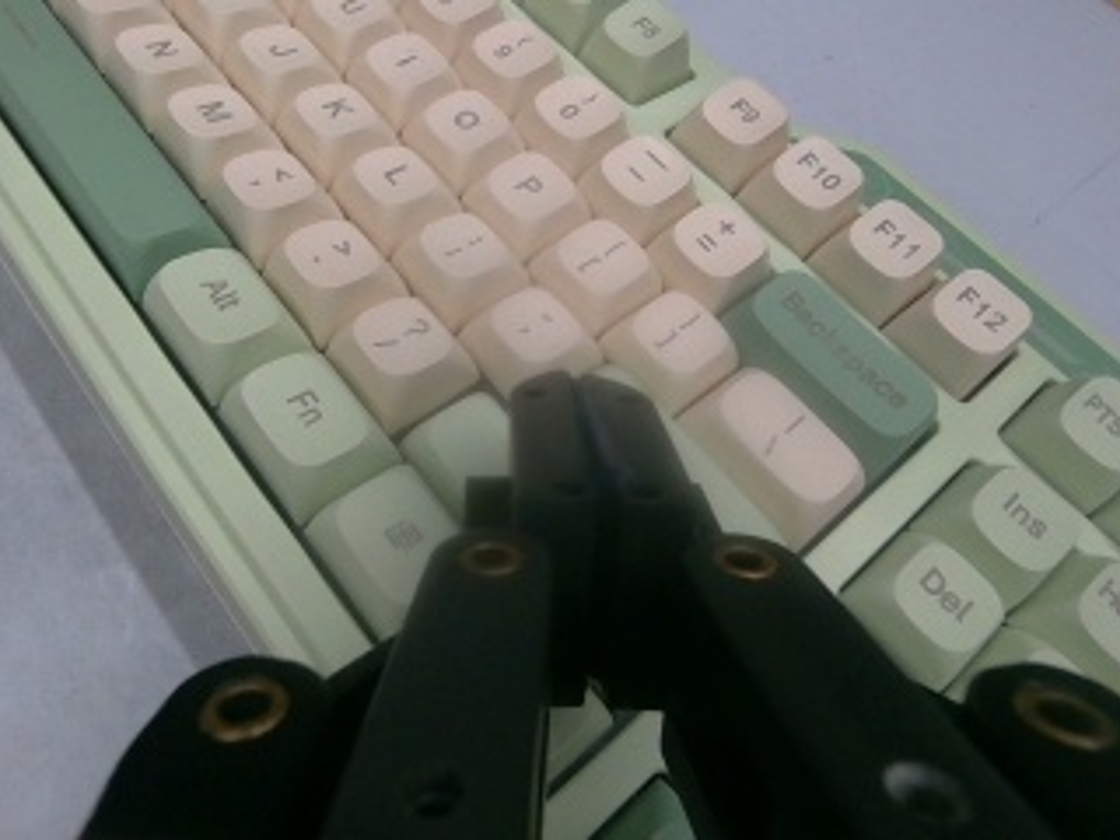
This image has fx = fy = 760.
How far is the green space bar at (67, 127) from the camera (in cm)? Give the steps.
Physical span ≈ 1.8 cm
Endpoints: (30, 156), (114, 93)
Span in pixels = √((114 - 30)² + (156 - 93)²) = 105 px
Distance from the camera = focal length · physical span / span in pixels = 760 · 1.8 / 105 = 13.0 cm
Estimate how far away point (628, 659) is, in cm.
7.9
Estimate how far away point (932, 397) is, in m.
0.122
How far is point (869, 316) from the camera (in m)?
0.136
